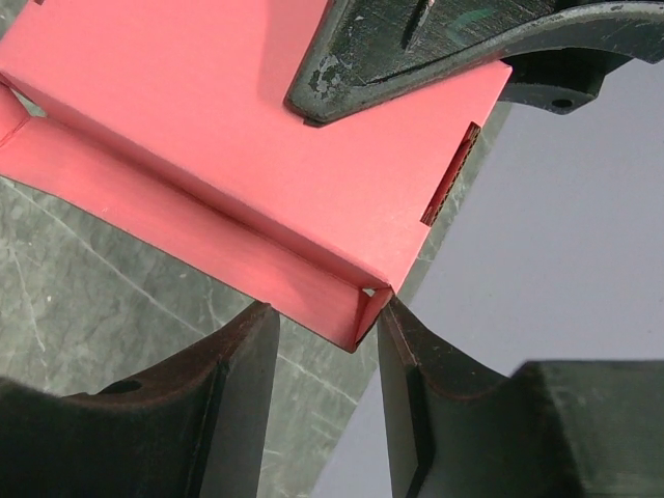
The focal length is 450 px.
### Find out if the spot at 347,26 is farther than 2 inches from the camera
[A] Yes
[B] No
A

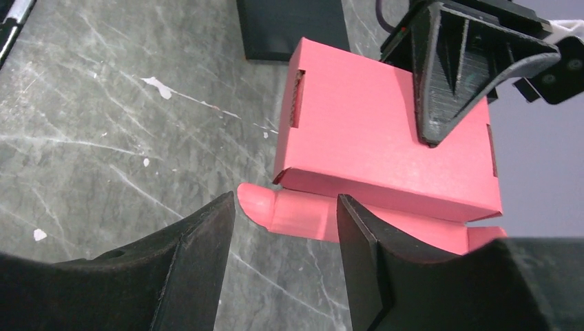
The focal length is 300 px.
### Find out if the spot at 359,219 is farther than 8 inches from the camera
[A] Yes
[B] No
B

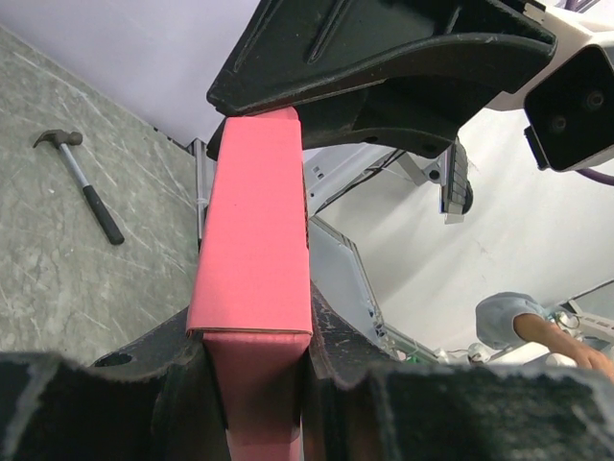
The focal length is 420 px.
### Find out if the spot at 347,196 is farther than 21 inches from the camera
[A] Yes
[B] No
A

